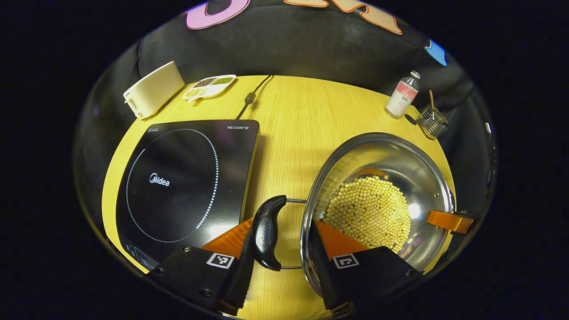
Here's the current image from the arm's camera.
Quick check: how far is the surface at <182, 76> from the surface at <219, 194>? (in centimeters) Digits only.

57.6

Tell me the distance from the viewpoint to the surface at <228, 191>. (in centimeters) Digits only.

14.6

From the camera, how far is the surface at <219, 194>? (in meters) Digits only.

0.143

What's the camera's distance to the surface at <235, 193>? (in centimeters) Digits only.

14.5

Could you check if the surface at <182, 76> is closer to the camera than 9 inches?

No

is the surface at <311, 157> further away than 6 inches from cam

Yes

